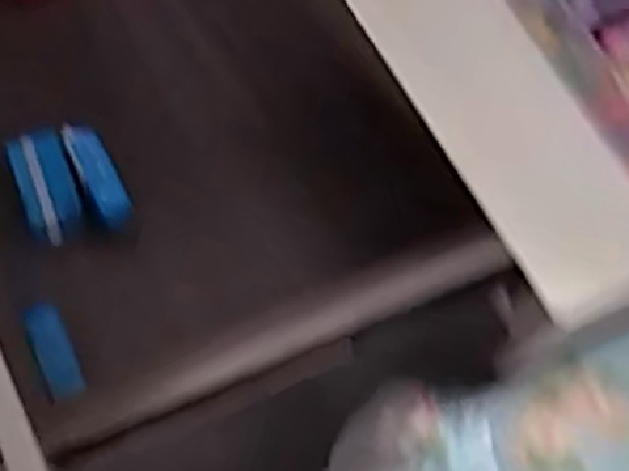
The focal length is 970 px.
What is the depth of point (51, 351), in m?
0.626
